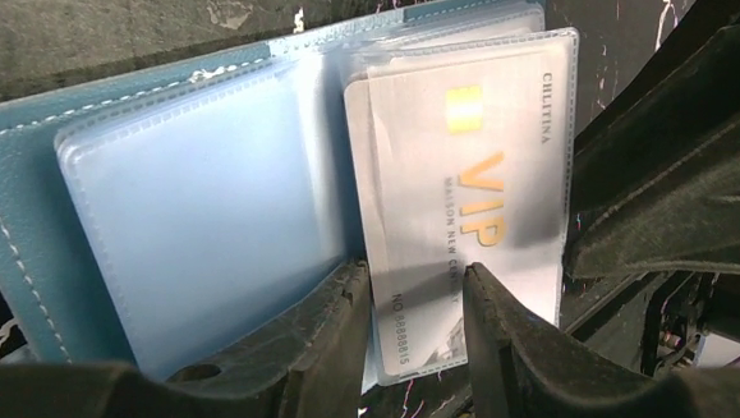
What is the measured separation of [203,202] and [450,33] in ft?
0.233

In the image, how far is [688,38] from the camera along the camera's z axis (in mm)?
130

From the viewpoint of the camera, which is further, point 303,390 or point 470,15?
point 470,15

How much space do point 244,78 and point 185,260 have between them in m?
0.036

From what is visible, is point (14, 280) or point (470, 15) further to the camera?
point (470, 15)

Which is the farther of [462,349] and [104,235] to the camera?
[462,349]

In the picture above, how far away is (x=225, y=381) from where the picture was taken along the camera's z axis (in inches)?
2.82

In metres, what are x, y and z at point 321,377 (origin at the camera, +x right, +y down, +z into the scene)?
(-0.007, 0.025, 0.084)

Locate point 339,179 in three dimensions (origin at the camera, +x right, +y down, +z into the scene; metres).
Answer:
(-0.007, -0.007, 0.130)

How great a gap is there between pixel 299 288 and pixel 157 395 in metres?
0.089

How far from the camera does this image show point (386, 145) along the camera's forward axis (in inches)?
5.10

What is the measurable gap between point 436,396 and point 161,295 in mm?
124

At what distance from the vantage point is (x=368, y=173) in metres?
0.131

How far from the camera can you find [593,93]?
225mm

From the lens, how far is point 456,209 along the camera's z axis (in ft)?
0.464

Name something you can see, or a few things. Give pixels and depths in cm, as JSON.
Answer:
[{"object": "card", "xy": [465, 188], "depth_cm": 13.9}]

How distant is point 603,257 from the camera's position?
0.130m

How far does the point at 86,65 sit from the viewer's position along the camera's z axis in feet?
0.328
